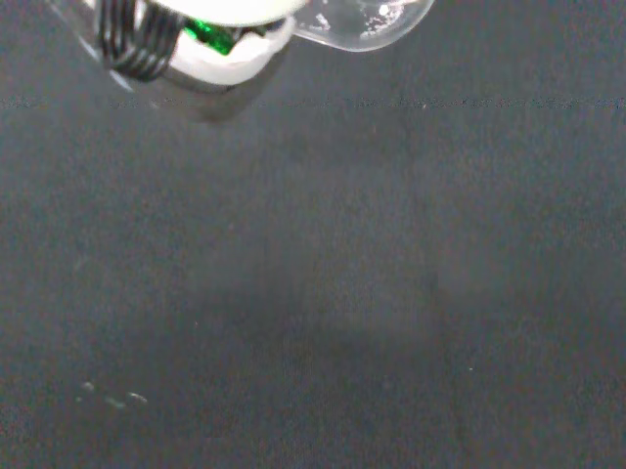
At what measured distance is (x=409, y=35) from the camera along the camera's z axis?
0.27 m

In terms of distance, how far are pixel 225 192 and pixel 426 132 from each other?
86 mm

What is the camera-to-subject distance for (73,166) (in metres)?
0.21

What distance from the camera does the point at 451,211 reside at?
0.22 meters

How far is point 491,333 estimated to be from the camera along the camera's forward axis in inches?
8.01

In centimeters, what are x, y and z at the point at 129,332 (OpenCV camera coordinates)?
(-5.9, 3.1, 18.9)

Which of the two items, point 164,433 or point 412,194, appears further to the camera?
point 412,194

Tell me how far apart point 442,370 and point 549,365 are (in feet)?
0.12

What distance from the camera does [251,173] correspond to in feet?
0.73

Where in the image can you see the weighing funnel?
[364, 19]

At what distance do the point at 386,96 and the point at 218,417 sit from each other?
0.14 metres

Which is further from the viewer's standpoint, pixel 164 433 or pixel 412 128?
pixel 412 128

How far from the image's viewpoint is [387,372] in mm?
193

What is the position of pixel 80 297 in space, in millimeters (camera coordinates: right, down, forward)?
(-76, 20, 194)

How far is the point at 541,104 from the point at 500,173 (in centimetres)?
4.4

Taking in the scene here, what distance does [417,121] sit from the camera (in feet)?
0.80

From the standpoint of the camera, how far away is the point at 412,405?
0.19 meters
